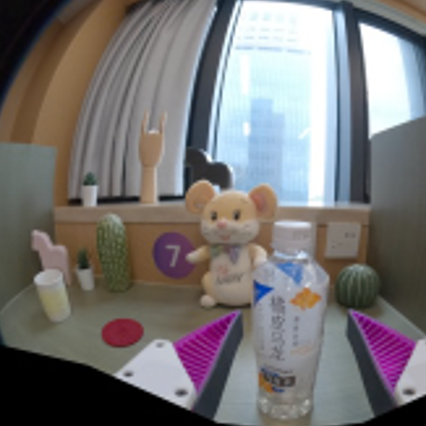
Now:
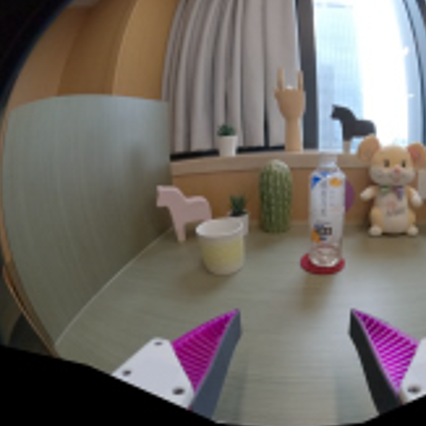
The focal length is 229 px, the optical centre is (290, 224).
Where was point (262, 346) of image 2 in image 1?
out of view
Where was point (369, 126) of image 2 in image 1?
[222, 171]
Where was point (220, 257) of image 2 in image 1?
[46, 305]
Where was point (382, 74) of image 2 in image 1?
[291, 113]
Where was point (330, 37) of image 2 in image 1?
[238, 76]
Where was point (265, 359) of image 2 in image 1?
out of view
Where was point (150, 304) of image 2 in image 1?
out of view
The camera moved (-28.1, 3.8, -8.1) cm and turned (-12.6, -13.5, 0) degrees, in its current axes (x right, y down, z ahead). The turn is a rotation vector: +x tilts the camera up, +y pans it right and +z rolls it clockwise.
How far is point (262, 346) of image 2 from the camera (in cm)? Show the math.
In image 1: out of view, so can't triangulate
Depth: about 26.0 cm
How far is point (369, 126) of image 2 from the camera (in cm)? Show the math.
In image 1: (222, 171)
Lens distortion: too large to triangulate
Depth: about 61.2 cm
